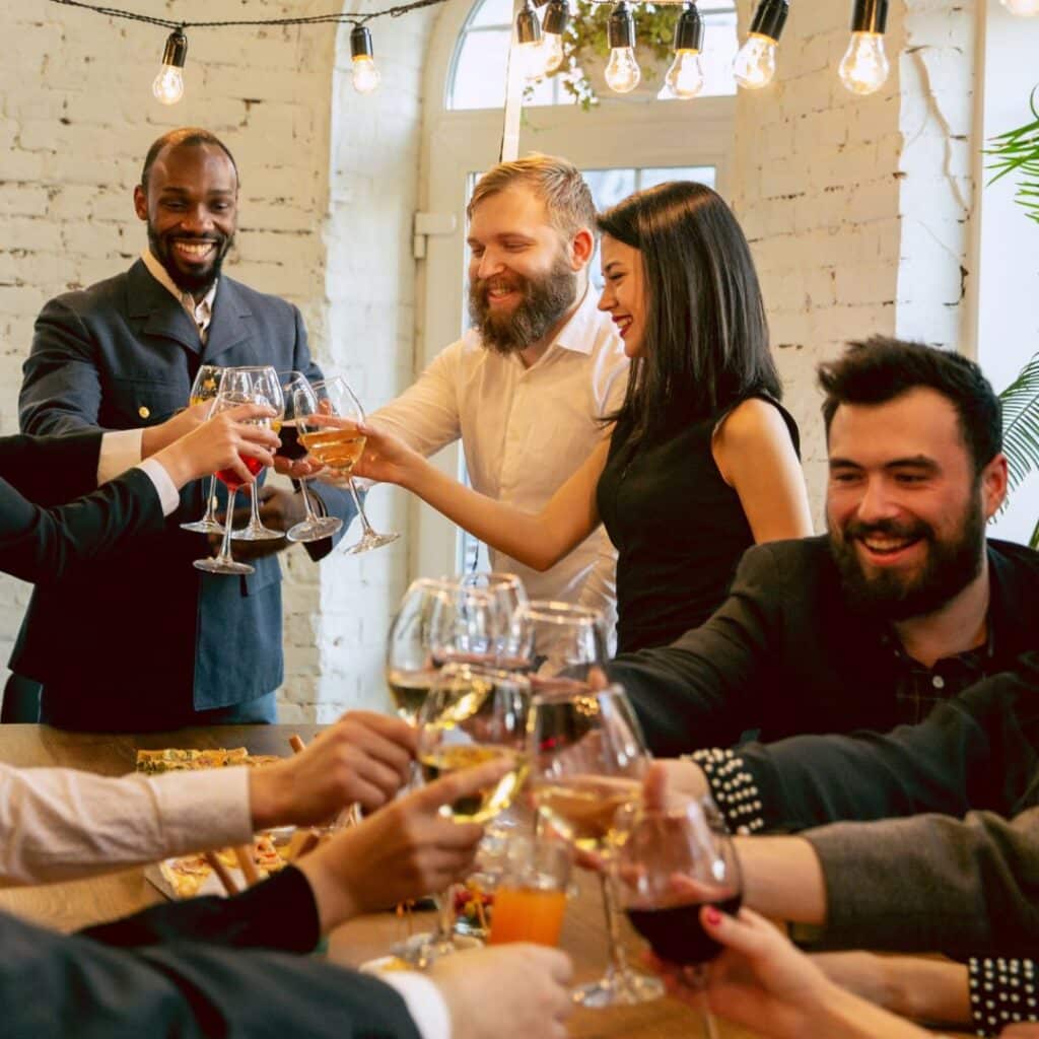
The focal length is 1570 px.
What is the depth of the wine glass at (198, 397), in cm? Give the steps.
Edges: (203, 366), (201, 534)
True span ≈ 29.3 cm
Span in pixels = √((203 − 201)² + (534 − 366)²) = 168 px
Distance from the camera = focal length × true span / span in pixels = 1570 × 29.3 / 168 = 273.8 cm
